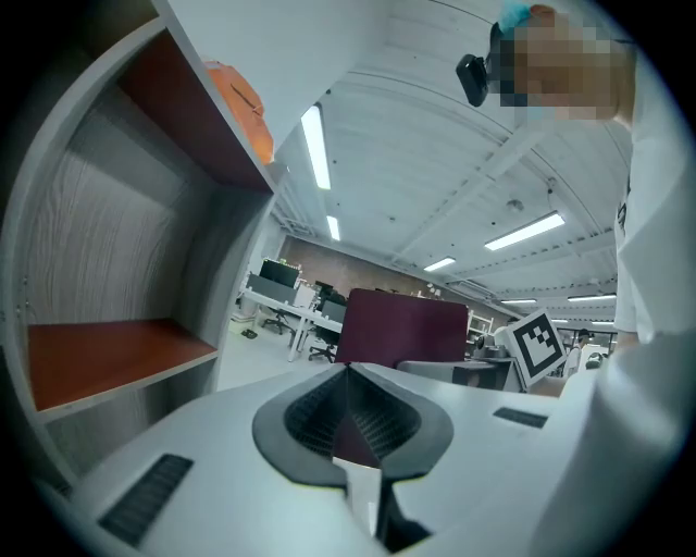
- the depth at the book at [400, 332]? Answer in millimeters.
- 181mm from the camera.
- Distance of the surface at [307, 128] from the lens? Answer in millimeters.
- That's 1204mm.
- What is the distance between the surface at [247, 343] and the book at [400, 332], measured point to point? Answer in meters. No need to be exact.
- I'd say 2.71m.
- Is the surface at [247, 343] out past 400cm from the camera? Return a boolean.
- False
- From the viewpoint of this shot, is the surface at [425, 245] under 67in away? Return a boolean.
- False
